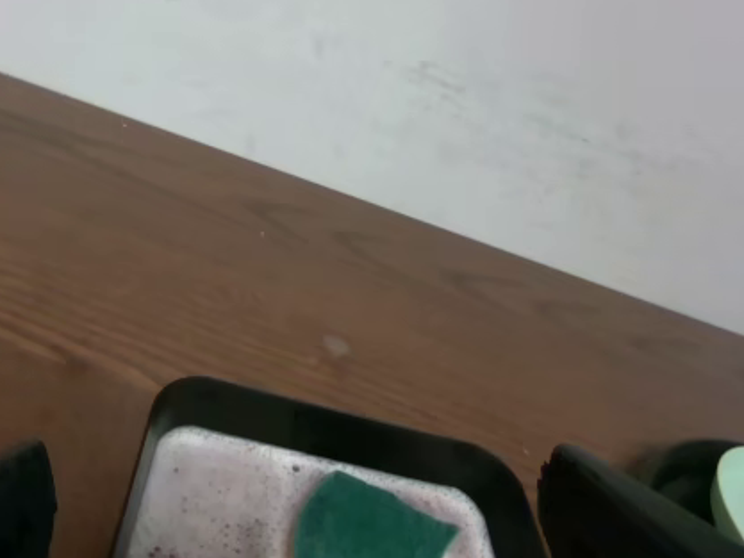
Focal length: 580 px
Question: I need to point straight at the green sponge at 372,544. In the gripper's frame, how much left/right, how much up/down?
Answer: 3.1 centimetres to the right, 14.2 centimetres down

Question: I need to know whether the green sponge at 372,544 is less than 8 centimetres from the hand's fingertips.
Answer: no

